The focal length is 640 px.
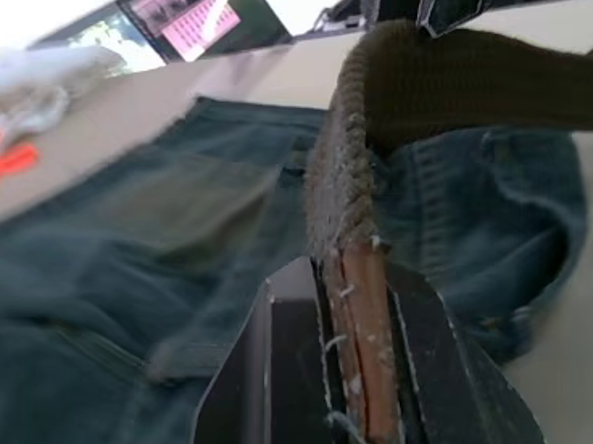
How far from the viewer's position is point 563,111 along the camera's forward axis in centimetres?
23.8

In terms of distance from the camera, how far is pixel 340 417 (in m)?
0.06

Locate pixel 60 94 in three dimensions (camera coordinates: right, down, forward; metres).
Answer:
(-0.256, -0.138, 0.690)

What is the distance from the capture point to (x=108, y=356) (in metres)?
0.27

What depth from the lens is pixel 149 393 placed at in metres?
0.24

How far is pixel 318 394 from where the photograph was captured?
2.41 inches

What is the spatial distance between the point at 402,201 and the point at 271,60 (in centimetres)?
39.8

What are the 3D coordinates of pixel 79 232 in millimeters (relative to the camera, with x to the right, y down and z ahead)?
(-133, 7, 390)

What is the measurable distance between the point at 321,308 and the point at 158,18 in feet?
3.35

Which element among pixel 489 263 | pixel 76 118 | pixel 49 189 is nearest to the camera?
pixel 489 263

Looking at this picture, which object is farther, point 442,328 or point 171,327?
point 171,327

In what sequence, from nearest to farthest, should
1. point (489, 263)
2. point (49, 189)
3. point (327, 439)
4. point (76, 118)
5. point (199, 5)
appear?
point (327, 439)
point (489, 263)
point (49, 189)
point (76, 118)
point (199, 5)

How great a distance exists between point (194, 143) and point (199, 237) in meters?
0.15

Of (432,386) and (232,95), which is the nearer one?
(432,386)

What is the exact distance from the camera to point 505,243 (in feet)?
0.82

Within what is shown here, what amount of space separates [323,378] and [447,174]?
0.25 meters

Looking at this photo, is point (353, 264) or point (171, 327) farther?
point (171, 327)

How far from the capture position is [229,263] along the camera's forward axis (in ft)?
1.00

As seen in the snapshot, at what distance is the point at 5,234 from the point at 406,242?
11.07 inches

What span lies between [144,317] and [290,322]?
0.742 feet

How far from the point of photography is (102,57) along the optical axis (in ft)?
2.45

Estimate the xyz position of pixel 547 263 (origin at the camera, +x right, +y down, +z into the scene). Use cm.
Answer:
(9.2, 1.5, 23.4)

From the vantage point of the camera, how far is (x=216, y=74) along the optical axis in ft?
2.18
